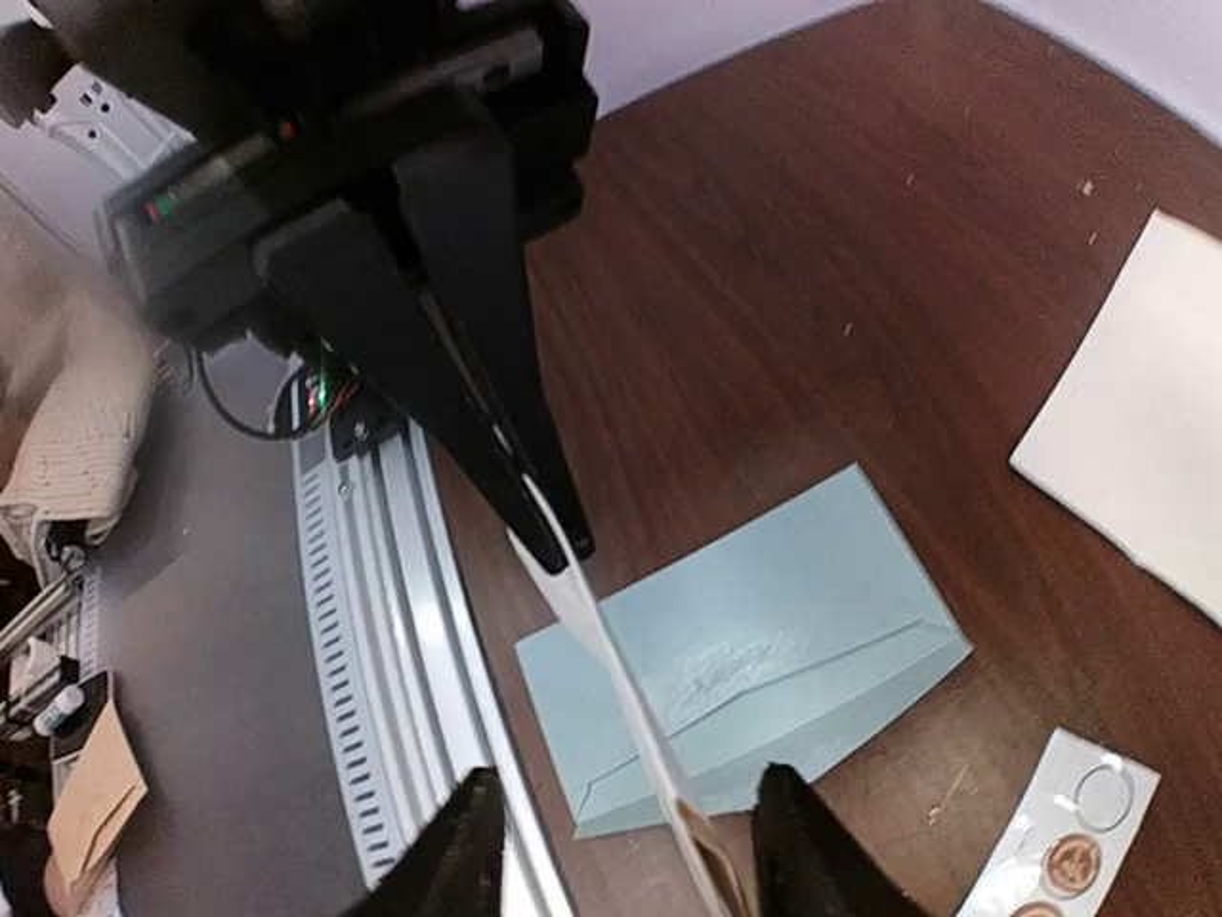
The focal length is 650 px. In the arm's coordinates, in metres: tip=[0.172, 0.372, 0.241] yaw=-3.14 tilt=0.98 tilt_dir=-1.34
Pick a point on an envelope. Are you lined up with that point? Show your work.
Envelope: at (778, 644)
Going straight down, the gripper lands at: (781, 793)
Error right in the picture: about 0.003 m
Error up in the picture: about 0.076 m
Picture right, in the arm's axes = (cos(yaw), sin(yaw)) = (cos(-3.14), sin(-3.14)) = (-1.000, -0.002)
Picture up, in the arm's axes = (-sin(yaw), cos(yaw)) = (0.002, -1.000)
Move = error right * picture right + error up * picture up = 0.003 * (-1.000, -0.002) + 0.076 * (0.002, -1.000) = (-0.003, -0.076) m
New position = tip + move = (0.172, 0.372) + (-0.003, -0.076) = (0.169, 0.296) m
Length of the move = sqrt((-0.003)^2 + (-0.076)^2) = 0.076 m
Lined up (within 0.02 m)? 0.076 >= 0.02, so no
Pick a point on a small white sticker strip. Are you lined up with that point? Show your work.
Small white sticker strip: at (1054, 864)
Going straight down, the gripper lands at: (781, 793)
Error right in the picture: about 0.132 m
Error up in the picture: about -0.058 m
Picture right, in the arm's axes = (cos(yaw), sin(yaw)) = (cos(-3.14), sin(-3.14)) = (-1.000, -0.002)
Picture up, in the arm's axes = (-sin(yaw), cos(yaw)) = (0.002, -1.000)
Move = error right * picture right + error up * picture up = 0.132 * (-1.000, -0.002) + (-0.058) * (0.002, -1.000) = (-0.132, 0.058) m
New position = tip + move = (0.172, 0.372) + (-0.132, 0.058) = (0.040, 0.430) m
Length of the move = sqrt((-0.132)^2 + 0.058^2) = 0.144 m
Lined up (within 0.02 m)? 0.144 >= 0.02, so no
